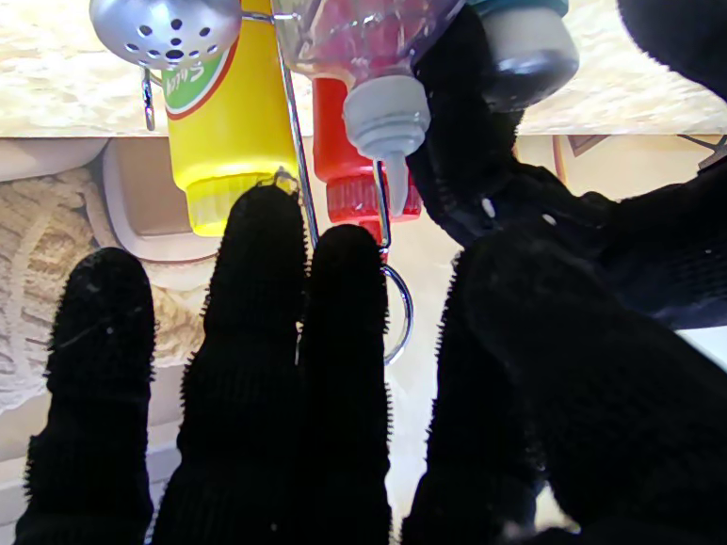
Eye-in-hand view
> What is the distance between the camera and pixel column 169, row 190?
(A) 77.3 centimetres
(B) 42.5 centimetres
(B) 42.5 centimetres
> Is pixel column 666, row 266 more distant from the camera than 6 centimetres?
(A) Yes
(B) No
(A) Yes
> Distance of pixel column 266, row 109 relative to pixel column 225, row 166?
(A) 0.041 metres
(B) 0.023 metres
(B) 0.023 metres
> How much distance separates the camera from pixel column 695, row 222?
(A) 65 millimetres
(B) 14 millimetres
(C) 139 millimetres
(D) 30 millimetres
(C) 139 millimetres
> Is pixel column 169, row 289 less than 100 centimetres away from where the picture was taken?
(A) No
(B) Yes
(B) Yes
